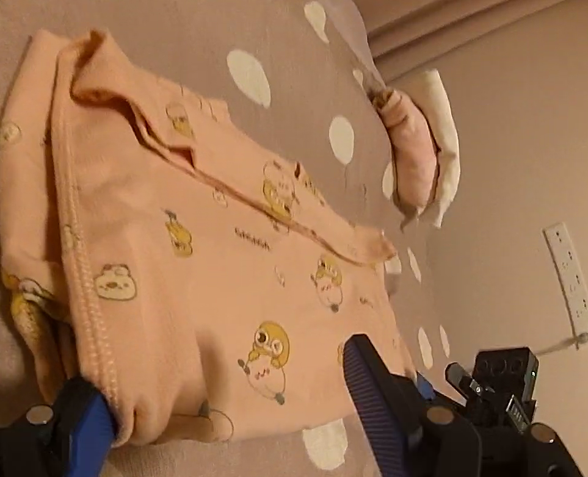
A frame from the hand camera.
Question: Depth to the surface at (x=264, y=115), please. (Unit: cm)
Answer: Its depth is about 34.9 cm.

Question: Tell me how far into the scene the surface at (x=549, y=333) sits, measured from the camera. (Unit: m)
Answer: I'd estimate 0.981 m.

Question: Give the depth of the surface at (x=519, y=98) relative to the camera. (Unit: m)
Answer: It's about 1.216 m away.

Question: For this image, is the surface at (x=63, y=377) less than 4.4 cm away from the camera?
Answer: No

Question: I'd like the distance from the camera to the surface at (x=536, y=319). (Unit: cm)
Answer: It's 102.1 cm away.

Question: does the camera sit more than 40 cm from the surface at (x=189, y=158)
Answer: No

